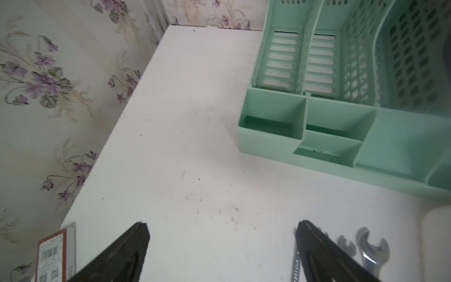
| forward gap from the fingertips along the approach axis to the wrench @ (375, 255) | 58 millimetres |
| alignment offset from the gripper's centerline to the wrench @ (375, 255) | right by 199 millimetres, then down by 133 millimetres |
